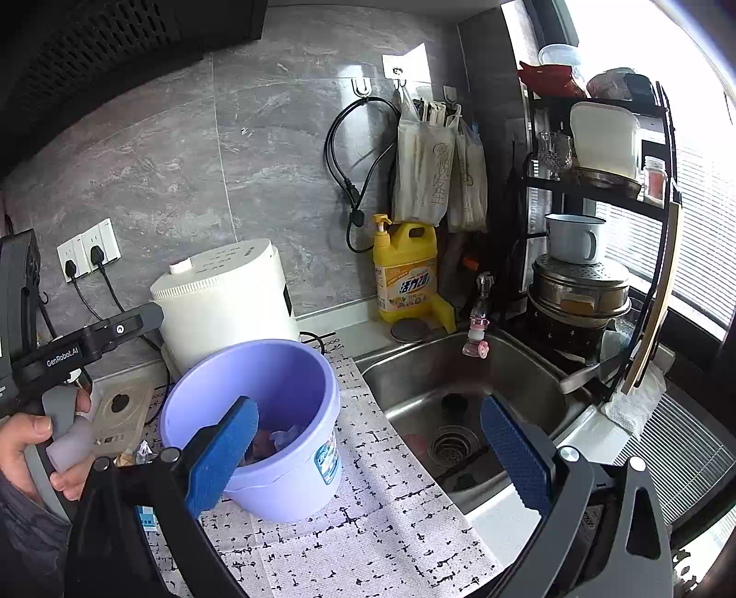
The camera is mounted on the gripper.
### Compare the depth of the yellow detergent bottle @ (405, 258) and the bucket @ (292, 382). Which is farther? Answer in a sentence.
The yellow detergent bottle is further away.

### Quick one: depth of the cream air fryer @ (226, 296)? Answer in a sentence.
Its depth is about 31.2 cm.

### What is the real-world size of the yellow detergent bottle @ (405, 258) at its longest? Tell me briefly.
Around 20.7 cm, longest side.

